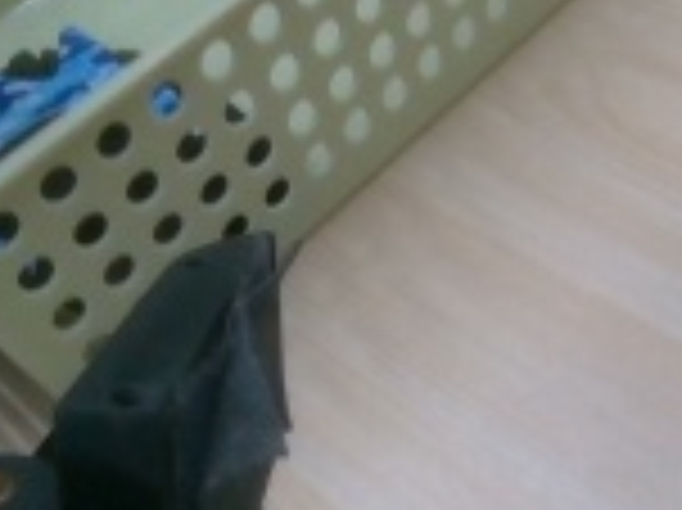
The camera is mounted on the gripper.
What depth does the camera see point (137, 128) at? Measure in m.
about 0.218 m
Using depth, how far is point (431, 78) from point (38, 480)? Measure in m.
about 0.226 m
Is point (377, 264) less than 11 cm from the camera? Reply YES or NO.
NO
